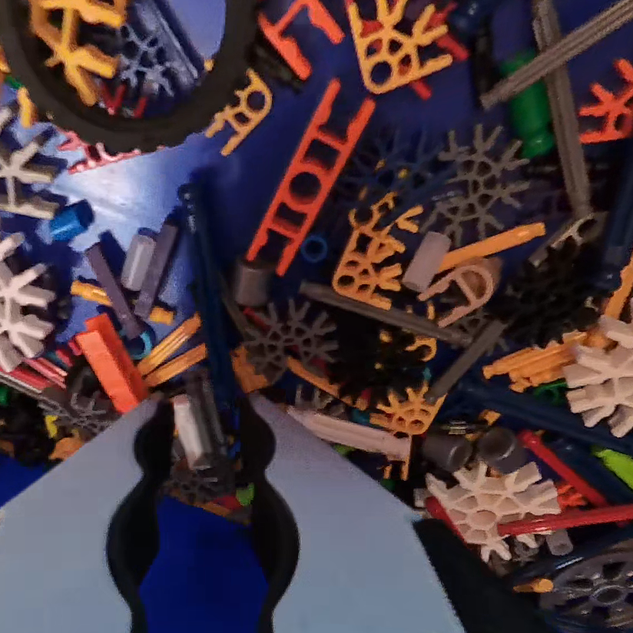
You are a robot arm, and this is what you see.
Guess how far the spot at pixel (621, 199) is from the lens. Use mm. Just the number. 135
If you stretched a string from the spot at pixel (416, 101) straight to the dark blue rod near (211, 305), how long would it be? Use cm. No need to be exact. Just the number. 6
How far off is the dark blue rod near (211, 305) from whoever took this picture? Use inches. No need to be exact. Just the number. 6
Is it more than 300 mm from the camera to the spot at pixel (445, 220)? No.
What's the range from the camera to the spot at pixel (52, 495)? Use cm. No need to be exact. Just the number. 9
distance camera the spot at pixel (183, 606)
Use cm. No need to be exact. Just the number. 15
